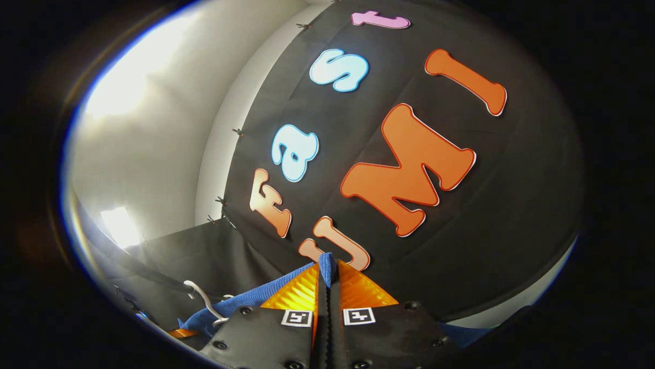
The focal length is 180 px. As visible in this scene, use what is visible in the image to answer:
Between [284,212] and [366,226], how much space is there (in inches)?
14.87

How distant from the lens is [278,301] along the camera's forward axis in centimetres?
7.6

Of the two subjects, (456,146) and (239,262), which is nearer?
(456,146)

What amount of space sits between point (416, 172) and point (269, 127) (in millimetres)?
674

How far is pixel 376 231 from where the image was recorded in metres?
0.559

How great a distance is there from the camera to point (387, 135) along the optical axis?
0.497m

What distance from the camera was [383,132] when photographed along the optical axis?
50.2 cm

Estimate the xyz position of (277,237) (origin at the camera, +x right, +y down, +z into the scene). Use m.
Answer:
(-0.252, 0.305, 0.810)

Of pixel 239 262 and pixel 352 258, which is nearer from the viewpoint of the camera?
pixel 352 258

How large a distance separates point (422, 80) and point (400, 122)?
19.4 centimetres

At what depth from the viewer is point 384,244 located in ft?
1.813

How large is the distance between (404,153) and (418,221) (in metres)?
0.244

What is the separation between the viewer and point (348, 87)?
0.531 meters

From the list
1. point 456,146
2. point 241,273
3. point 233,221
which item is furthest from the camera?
point 233,221

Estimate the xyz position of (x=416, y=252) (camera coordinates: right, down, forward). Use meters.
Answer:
(0.313, 0.268, 0.511)

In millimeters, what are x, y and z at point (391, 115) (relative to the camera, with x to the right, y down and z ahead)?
(200, -244, 479)

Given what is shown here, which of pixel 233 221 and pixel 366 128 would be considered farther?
pixel 233 221

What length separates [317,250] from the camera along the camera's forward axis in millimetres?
692

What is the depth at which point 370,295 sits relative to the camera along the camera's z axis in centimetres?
8.3

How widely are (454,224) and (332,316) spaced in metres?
0.552

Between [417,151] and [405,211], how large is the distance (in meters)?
0.211

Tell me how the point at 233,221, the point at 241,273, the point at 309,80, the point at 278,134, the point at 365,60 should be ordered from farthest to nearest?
the point at 233,221, the point at 241,273, the point at 278,134, the point at 309,80, the point at 365,60

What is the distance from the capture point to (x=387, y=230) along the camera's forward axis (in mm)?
539
